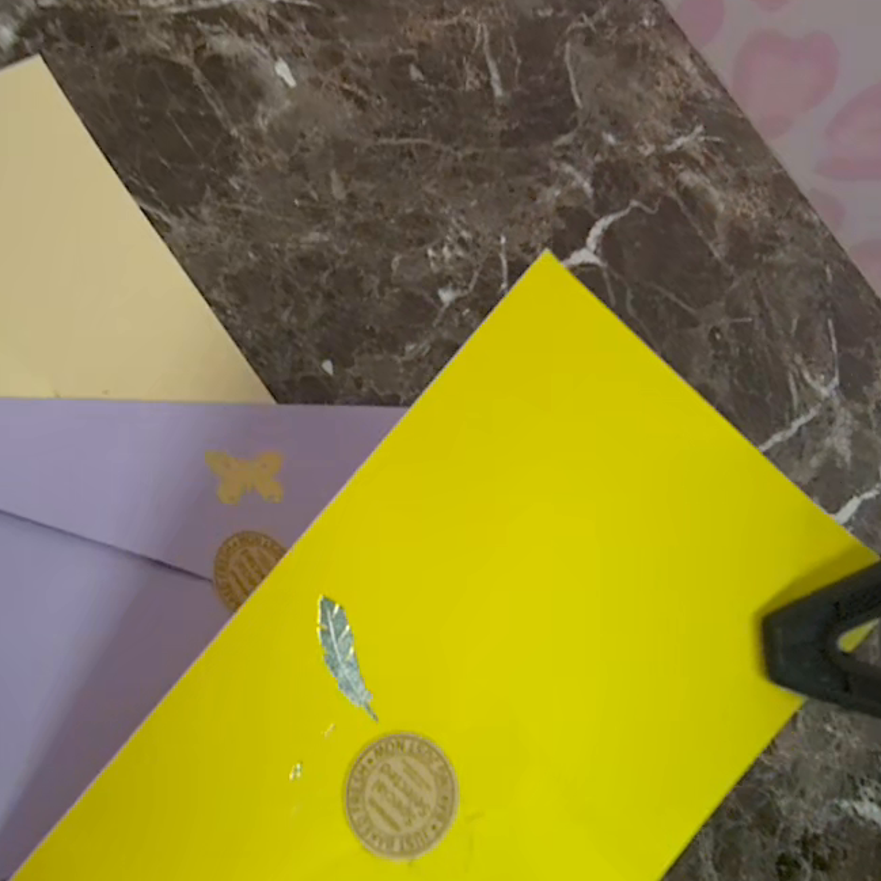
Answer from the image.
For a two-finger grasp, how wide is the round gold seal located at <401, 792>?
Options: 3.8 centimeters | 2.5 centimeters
2.5 centimeters
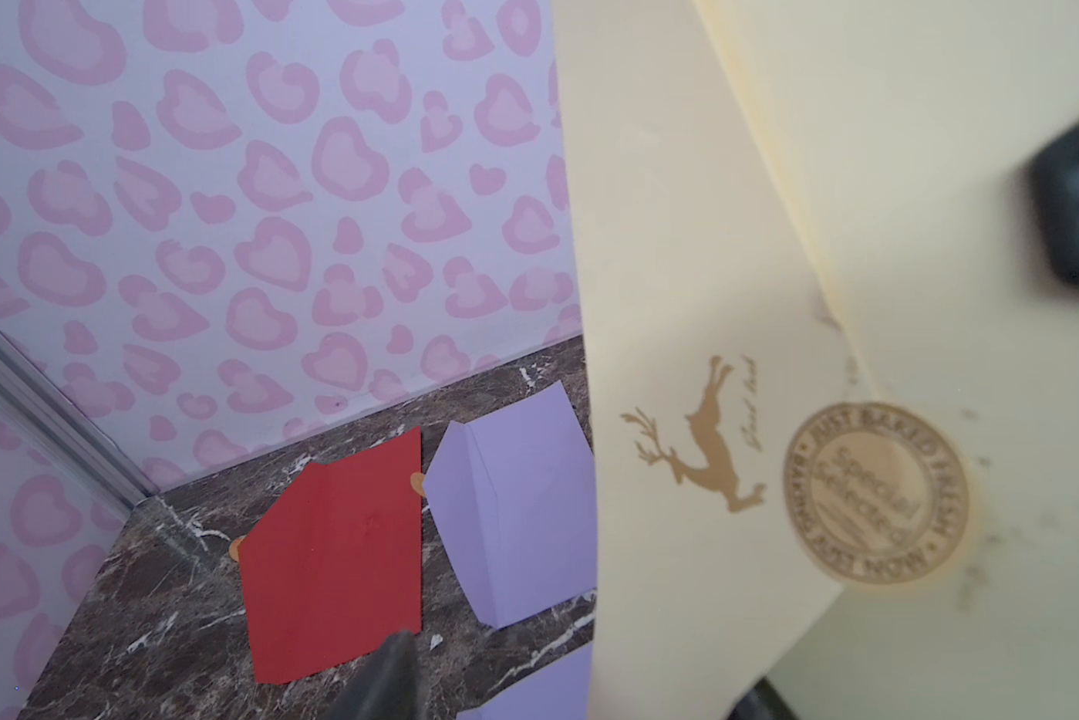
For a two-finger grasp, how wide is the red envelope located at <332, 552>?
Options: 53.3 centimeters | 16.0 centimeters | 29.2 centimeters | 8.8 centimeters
16.0 centimeters
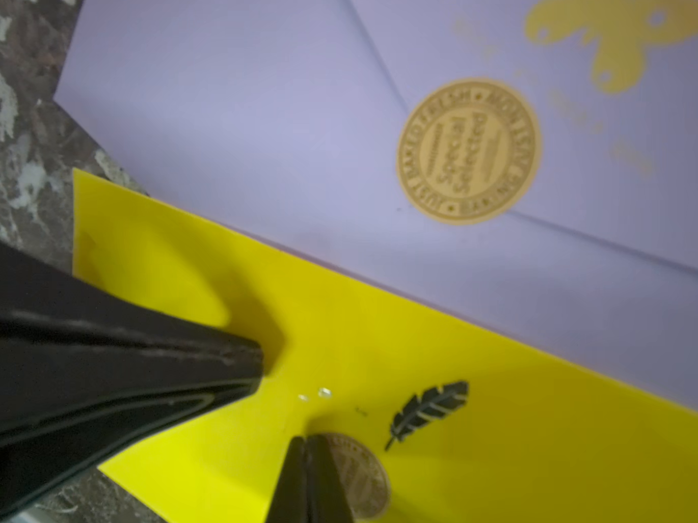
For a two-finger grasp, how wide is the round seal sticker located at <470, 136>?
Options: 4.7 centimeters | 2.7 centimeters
2.7 centimeters
